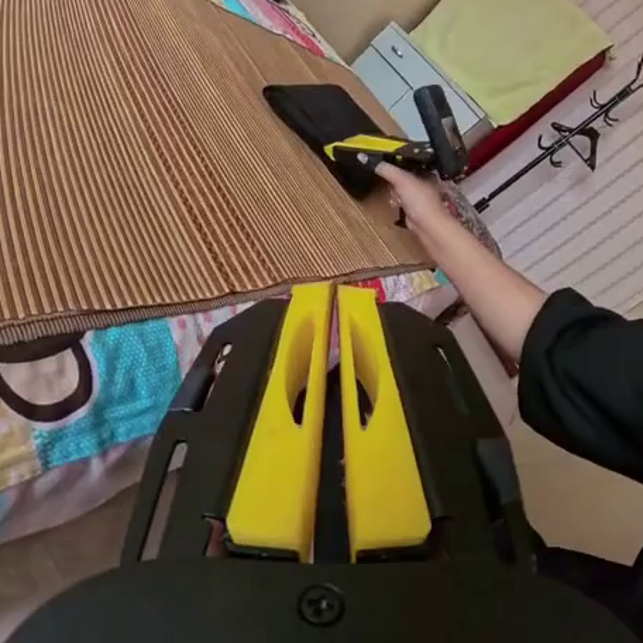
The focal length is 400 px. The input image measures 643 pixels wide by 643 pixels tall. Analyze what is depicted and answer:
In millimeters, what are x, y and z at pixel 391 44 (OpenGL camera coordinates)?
(432, 1755, -2118)

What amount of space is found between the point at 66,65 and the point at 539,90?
2454 millimetres

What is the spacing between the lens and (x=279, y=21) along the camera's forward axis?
1.142 meters

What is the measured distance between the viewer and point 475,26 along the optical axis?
195.5 centimetres

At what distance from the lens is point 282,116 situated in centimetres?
67.0

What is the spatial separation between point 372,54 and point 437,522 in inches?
109.29

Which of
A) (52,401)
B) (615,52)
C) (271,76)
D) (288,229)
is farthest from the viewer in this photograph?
(615,52)

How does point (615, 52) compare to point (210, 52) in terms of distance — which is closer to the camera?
point (210, 52)

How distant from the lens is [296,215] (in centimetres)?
52.5

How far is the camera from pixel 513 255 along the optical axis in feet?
8.160

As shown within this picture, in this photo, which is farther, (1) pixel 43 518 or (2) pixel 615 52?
(2) pixel 615 52

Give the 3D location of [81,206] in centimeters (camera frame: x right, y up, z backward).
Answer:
(-20.5, 9.4, -29.3)

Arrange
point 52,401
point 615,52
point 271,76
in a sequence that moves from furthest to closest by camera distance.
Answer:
point 615,52 > point 271,76 > point 52,401

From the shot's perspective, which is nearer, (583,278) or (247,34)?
(247,34)

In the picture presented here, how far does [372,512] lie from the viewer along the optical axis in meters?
0.066

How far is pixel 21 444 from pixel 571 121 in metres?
2.899

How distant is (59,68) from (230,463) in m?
0.518

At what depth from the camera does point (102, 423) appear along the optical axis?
247 mm

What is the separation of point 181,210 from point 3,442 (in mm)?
271

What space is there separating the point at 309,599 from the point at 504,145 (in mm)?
2799

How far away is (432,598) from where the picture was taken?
48mm

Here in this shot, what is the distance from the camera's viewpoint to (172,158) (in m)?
0.413

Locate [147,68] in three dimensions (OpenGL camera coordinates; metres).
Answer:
(-0.260, 0.364, -0.476)
